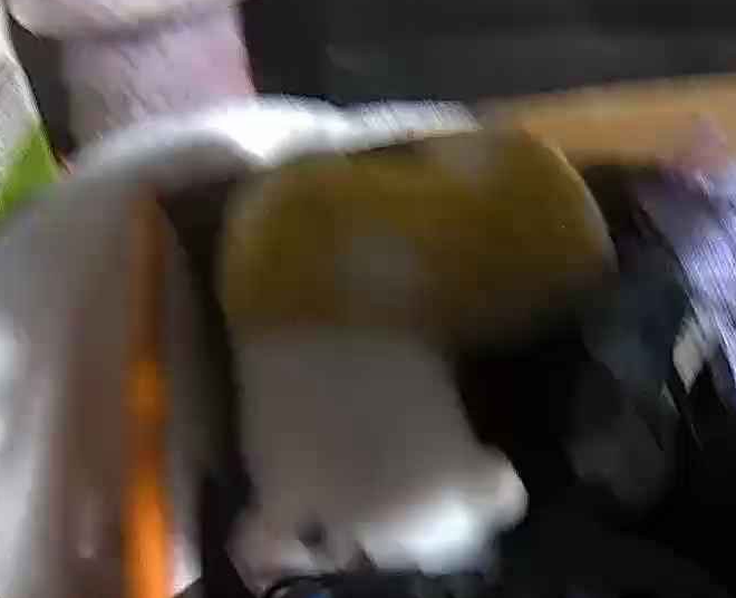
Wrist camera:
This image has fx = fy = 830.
> Camera-to-point (581, 108) range, in inches?
9.7
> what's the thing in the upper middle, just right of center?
blurry rounded mustard-yellow object
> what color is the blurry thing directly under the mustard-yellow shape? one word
white
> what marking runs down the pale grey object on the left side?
an orange vertical stripe
> How distant is point (538, 185) from point (171, 587), in inches?
5.0
> What is the direct line distance between point (707, 311) and the point at pixel (145, 430), in inches?
6.1
